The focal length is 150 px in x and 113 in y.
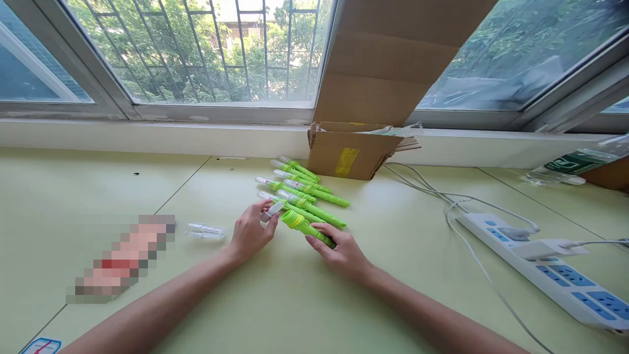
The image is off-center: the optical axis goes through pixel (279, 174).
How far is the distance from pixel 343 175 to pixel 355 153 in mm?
96

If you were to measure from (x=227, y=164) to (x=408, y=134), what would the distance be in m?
0.570

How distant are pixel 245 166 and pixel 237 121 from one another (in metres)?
0.217

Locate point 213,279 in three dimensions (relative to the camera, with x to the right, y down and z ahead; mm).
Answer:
(-101, 213, 235)

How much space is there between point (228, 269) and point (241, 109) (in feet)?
1.865

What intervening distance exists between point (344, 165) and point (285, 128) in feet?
0.875

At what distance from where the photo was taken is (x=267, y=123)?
548mm

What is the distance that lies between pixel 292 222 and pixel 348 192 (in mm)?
324

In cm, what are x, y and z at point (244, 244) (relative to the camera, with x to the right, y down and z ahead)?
(-6.0, 16.1, 26.4)

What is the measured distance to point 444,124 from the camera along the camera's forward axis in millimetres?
509

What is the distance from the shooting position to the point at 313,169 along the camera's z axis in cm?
48.8

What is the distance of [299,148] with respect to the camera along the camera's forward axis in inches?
22.67

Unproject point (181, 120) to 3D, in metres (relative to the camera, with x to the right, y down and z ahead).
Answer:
(-0.362, -0.257, 0.565)

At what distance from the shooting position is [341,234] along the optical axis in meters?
0.258

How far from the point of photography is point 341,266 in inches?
9.31

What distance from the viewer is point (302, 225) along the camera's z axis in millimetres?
270

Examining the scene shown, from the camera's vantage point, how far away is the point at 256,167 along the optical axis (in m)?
0.567

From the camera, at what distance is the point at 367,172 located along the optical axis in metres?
0.465
